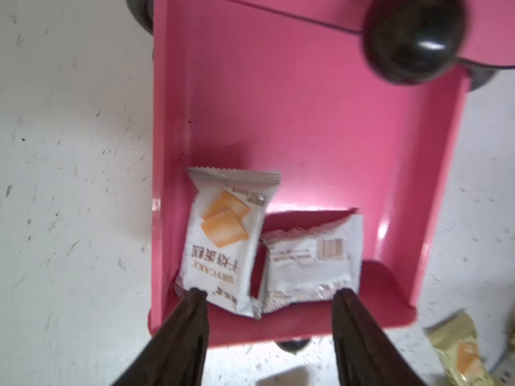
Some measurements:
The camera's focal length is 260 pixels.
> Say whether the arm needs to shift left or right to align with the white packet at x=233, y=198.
left
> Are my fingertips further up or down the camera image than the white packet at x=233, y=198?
down
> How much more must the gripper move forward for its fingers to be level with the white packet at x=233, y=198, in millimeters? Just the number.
54
